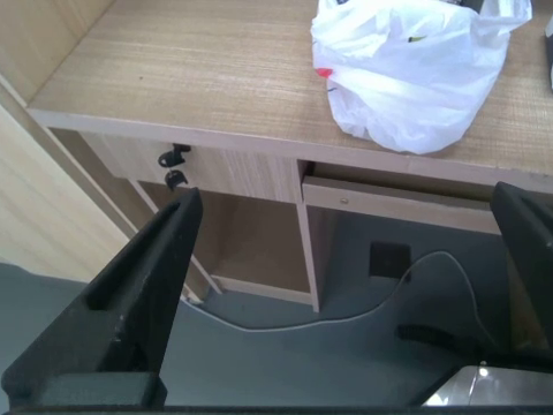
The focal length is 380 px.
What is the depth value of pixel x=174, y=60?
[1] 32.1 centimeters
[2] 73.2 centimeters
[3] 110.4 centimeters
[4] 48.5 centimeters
[4] 48.5 centimeters
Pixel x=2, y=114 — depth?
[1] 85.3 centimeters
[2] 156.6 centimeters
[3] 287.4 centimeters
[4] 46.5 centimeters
[4] 46.5 centimeters
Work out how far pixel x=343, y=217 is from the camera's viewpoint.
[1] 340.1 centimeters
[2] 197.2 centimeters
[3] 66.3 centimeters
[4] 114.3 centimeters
[4] 114.3 centimeters
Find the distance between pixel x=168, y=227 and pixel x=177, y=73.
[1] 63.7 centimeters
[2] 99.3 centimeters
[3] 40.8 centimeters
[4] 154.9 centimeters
[3] 40.8 centimeters
